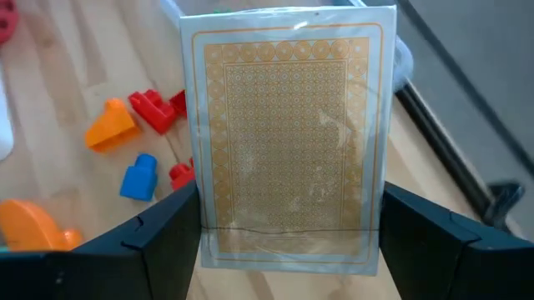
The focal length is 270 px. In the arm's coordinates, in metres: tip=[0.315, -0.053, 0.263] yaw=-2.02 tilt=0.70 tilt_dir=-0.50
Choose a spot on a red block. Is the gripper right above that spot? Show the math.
Red block: at (156, 111)
Where the gripper would land: (291, 195)
Offset right in the image ≈ -0.150 m
Offset up in the image ≈ 0.153 m
Image right, in the arm's axes = (cos(yaw), sin(yaw)) = (cos(-2.02), sin(-2.02)) = (-0.434, -0.901)
Image up, in the arm's axes = (-sin(yaw), cos(yaw)) = (0.901, -0.434)
Move = offset right × image right + offset up × image up = -0.150 × (-0.434, -0.901) + 0.153 × (0.901, -0.434) = (0.203, 0.069) m
Target = tip + move = (0.315, -0.053) + (0.203, 0.069) = (0.518, 0.016) m
Distance to move = √(0.203² + 0.069²) = 0.214 m
Lined up (within 0.02 m)? 0.214 ≥ 0.02, so no
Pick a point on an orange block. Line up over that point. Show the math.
Orange block: at (113, 129)
Where the gripper would land: (291, 195)
Offset right in the image ≈ -0.202 m
Offset up in the image ≈ 0.125 m
Image right, in the arm's axes = (cos(yaw), sin(yaw)) = (cos(-2.02), sin(-2.02)) = (-0.434, -0.901)
Image up, in the arm's axes = (-sin(yaw), cos(yaw)) = (0.901, -0.434)
Move = offset right × image right + offset up × image up = -0.202 × (-0.434, -0.901) + 0.125 × (0.901, -0.434) = (0.200, 0.128) m
Target = tip + move = (0.315, -0.053) + (0.200, 0.128) = (0.515, 0.075) m
Distance to move = √(0.200² + 0.128²) = 0.237 m
Lined up before moving (within 0.02 m)? 0.237 ≥ 0.02, so no
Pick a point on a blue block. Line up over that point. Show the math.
Blue block: at (139, 182)
Where the gripper would land: (291, 195)
Offset right in the image ≈ -0.159 m
Offset up in the image ≈ 0.056 m
Image right, in the arm's axes = (cos(yaw), sin(yaw)) = (cos(-2.02), sin(-2.02)) = (-0.434, -0.901)
Image up, in the arm's axes = (-sin(yaw), cos(yaw)) = (0.901, -0.434)
Move = offset right × image right + offset up × image up = -0.159 × (-0.434, -0.901) + 0.056 × (0.901, -0.434) = (0.119, 0.119) m
Target = tip + move = (0.315, -0.053) + (0.119, 0.119) = (0.434, 0.066) m
Distance to move = √(0.119² + 0.119²) = 0.168 m
Lined up before moving (within 0.02 m)? 0.168 ≥ 0.02, so no
